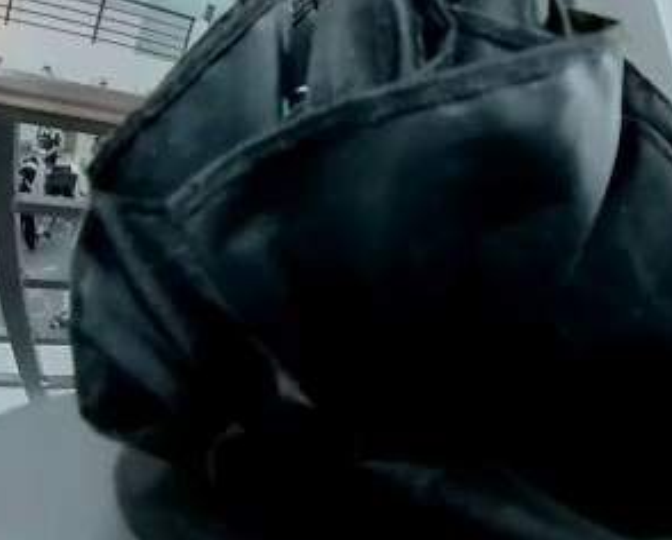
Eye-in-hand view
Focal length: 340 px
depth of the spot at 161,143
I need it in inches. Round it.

about 3 in

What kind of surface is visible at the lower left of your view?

It is a smooth, plain, light grey surface.

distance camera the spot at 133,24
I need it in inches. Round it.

about 171 in

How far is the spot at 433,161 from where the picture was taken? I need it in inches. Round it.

about 2 in

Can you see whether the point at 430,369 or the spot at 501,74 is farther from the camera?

the point at 430,369

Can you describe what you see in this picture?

A large, dark, shiny bag-like object with seamed edges fills most of the view, with railings and some blurry clutter visible behind it on the left.

